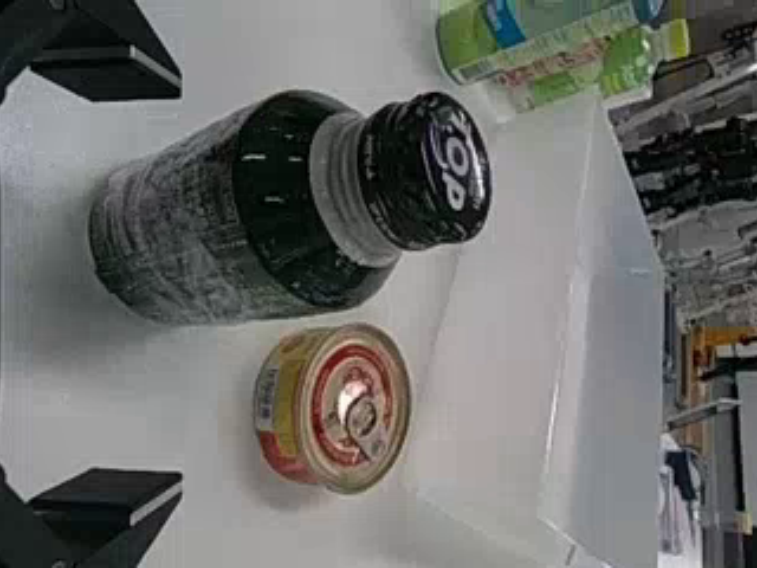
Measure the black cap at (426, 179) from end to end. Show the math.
Actual size ≈ 3.5 cm
Opposite edges: (412, 100), (439, 244)
Apparent size = √((439 − 412)² + (244 − 100)²) = 147 px
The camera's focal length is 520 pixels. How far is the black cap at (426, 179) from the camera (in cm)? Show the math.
Depth = focal length × actual size / apparent size = 520 × 3.5 / 147 = 12.4 cm
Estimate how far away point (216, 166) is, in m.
0.136
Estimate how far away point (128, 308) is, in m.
0.182
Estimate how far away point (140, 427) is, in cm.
18.2
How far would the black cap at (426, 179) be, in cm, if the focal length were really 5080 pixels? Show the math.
Depth = focal length × actual size / apparent size = 5080 × 3.5 / 147 = 121.0 cm
